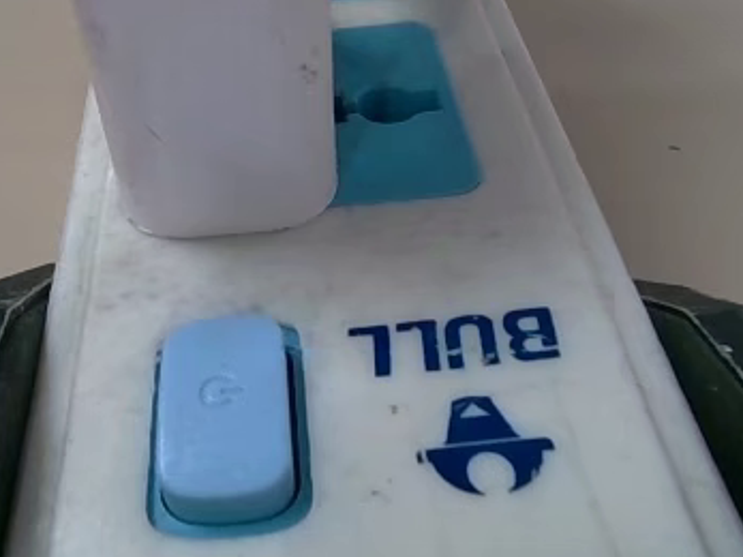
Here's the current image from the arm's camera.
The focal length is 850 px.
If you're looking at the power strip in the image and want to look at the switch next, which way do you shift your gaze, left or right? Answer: left
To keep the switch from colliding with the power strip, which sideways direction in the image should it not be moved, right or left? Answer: right
